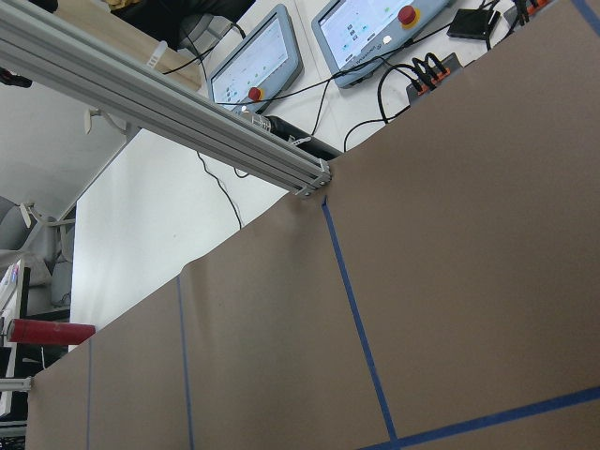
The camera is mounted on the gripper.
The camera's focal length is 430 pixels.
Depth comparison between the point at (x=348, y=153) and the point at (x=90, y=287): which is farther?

The point at (x=90, y=287).

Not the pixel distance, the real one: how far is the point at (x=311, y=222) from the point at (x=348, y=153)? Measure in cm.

~12.1cm.

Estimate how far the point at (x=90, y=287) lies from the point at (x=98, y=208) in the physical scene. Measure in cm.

~28.7cm.

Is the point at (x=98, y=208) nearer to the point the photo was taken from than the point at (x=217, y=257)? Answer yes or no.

No.

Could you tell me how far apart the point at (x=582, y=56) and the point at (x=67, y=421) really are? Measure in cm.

~128.5cm.

